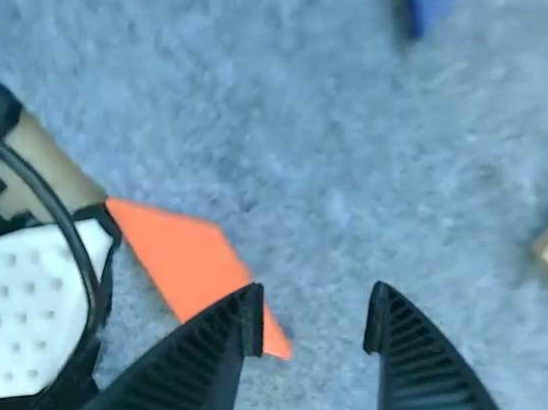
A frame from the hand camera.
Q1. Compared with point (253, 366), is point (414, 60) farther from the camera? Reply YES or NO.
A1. NO

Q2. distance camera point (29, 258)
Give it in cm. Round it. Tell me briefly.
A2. 14cm, roughly.

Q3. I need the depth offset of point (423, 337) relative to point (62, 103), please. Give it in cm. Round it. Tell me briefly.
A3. Estimated -4cm.

